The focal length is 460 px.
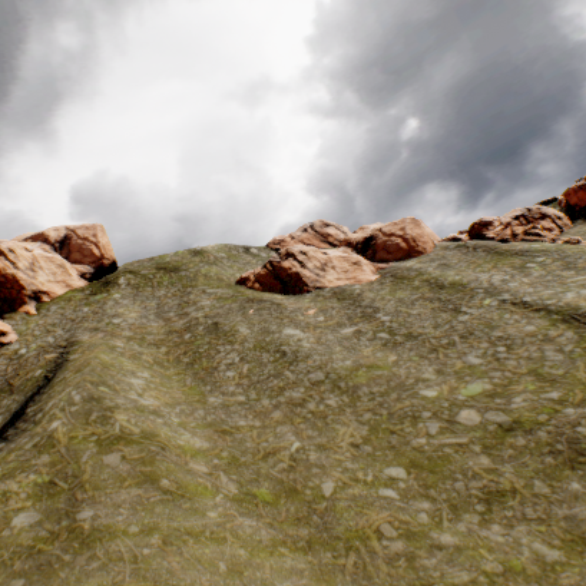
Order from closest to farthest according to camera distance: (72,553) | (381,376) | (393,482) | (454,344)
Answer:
(72,553), (393,482), (381,376), (454,344)

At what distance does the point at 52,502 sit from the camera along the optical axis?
21.5 metres

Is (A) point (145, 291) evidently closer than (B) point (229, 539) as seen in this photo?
No

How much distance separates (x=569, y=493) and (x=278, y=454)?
1348cm

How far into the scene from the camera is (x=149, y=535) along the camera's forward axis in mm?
19499

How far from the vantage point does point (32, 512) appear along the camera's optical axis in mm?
20914

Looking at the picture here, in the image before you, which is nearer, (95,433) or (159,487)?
(159,487)

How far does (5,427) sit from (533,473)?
104 feet

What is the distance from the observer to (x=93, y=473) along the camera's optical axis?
23087mm

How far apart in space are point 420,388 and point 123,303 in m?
40.5

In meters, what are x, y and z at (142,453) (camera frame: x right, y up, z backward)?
(-8.00, -8.29, -24.77)

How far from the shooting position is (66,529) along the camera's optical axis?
64.4ft

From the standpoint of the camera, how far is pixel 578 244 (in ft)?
161

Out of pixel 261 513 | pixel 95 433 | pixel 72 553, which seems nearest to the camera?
pixel 72 553

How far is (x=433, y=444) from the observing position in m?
25.8

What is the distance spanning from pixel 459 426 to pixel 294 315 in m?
22.6

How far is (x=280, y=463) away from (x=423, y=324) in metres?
18.7

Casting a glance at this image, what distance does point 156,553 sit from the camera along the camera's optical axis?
18507mm

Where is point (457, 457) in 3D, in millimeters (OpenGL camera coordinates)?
(7973, -7928, -24520)

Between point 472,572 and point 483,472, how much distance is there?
5.49 m

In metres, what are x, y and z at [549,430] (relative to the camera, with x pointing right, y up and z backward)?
(12.46, -6.56, -24.64)

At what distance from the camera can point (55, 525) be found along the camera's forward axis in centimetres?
2006

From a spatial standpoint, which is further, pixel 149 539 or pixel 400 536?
pixel 400 536
